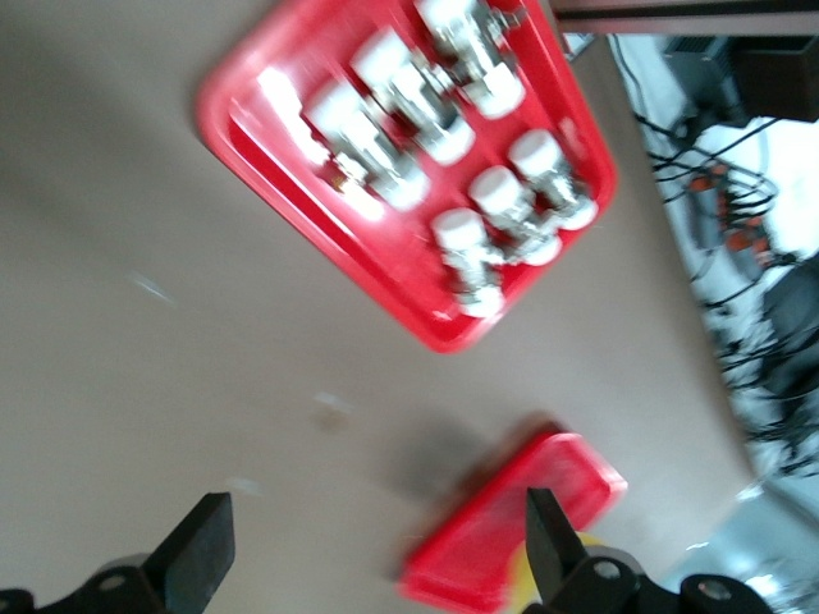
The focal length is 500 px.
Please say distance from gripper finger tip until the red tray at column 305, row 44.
approx. 33.2 centimetres

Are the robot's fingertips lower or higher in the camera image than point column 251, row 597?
higher

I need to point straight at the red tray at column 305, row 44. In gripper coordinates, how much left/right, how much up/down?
left by 6.9 centimetres / up by 24.1 centimetres

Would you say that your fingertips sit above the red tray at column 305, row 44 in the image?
no

